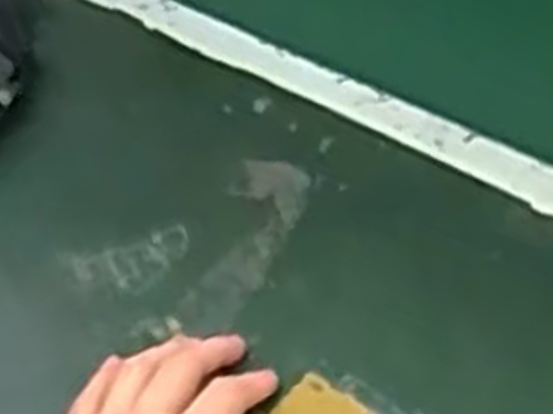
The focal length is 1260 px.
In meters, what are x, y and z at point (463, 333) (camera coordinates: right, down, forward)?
(0.090, 0.061, 0.606)

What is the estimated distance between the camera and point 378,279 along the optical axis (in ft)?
2.081

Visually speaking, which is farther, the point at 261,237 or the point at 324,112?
the point at 324,112

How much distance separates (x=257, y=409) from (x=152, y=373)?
0.053m

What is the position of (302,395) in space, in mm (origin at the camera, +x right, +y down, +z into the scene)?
(12, 87, 589)

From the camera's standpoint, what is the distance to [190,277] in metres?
0.644

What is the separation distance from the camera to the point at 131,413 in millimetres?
549

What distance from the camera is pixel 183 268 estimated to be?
650 mm

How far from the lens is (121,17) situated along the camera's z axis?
2.585ft

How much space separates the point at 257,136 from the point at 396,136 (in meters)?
0.079

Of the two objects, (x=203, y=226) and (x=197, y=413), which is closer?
(x=197, y=413)

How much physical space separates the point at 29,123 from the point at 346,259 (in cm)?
20.1

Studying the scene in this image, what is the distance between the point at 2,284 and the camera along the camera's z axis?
0.650 metres

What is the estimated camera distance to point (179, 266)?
651mm

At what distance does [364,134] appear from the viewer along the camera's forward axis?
712mm

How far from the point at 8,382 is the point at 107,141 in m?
0.155

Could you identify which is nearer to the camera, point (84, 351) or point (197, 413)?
point (197, 413)

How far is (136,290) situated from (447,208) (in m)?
0.167

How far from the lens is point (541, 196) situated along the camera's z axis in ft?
2.175

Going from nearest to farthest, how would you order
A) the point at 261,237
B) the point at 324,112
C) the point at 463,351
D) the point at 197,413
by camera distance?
the point at 197,413 → the point at 463,351 → the point at 261,237 → the point at 324,112

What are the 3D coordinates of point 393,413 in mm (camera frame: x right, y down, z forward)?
(54, 95, 582)

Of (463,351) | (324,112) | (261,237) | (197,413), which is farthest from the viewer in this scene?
(324,112)

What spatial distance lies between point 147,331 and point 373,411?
4.70 inches
